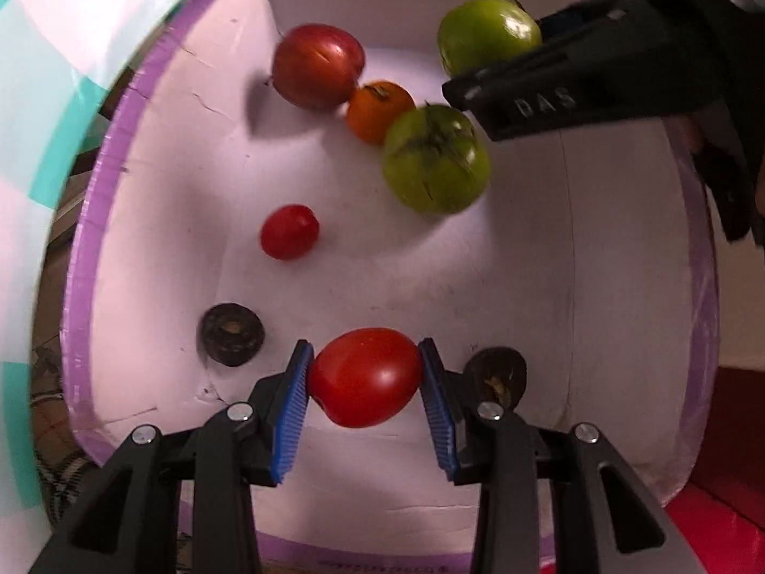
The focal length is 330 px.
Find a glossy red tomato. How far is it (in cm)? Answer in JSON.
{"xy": [366, 376], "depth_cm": 9.7}
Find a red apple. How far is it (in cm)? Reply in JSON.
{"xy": [318, 63], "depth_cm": 17.2}
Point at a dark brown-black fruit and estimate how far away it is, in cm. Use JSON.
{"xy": [232, 332], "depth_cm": 17.1}
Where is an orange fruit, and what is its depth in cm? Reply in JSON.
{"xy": [375, 106], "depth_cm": 18.5}
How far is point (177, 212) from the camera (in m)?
0.154
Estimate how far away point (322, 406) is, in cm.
10.0
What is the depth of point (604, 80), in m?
0.056
